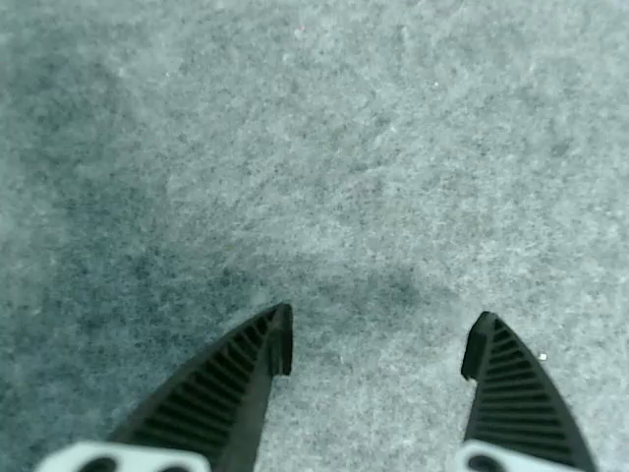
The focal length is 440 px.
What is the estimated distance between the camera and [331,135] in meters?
0.145

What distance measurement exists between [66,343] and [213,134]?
7.6cm

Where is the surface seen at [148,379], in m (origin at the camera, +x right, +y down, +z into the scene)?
(-0.052, 0.042, 0.130)

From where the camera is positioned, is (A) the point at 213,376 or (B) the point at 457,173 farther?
(B) the point at 457,173

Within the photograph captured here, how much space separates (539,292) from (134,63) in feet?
0.490

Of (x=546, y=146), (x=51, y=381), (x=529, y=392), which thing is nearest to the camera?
(x=529, y=392)

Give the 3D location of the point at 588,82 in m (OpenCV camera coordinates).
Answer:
(0.092, -0.054, 0.157)

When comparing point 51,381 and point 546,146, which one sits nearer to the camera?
point 51,381

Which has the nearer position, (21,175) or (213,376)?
(213,376)

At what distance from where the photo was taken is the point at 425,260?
14.1 centimetres

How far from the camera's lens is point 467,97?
15.1 centimetres

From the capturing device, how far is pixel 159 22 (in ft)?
0.479

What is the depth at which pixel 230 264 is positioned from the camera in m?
0.136

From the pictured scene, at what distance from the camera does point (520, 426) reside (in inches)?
3.40

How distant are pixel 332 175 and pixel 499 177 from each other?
5.6 centimetres

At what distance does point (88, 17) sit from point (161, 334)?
0.344 ft

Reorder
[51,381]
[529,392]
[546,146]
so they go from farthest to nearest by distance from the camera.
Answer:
[546,146]
[51,381]
[529,392]

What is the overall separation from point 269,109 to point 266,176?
0.074 feet

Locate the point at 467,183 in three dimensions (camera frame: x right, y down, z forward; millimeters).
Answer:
(46, -18, 146)

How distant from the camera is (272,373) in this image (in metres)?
0.112

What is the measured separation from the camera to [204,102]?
14.3cm

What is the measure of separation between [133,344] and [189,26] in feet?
0.338

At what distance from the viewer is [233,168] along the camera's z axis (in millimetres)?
141
